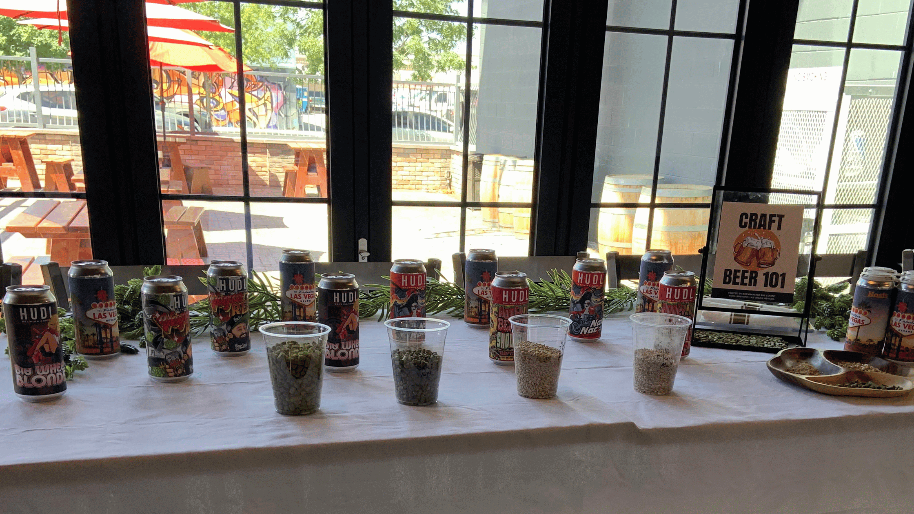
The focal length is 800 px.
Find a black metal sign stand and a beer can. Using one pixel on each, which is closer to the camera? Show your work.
Black metal sign stand: pixel (713, 250), depth ≈ 144.5 cm
Beer can: pixel (166, 328), depth ≈ 110.4 cm
Compare the depths: 110.4 < 144.5
Answer: beer can
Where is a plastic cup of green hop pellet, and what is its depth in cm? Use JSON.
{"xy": [296, 364], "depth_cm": 103.5}
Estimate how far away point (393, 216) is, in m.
2.126
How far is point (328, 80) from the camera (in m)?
1.959
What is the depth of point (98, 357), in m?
1.215
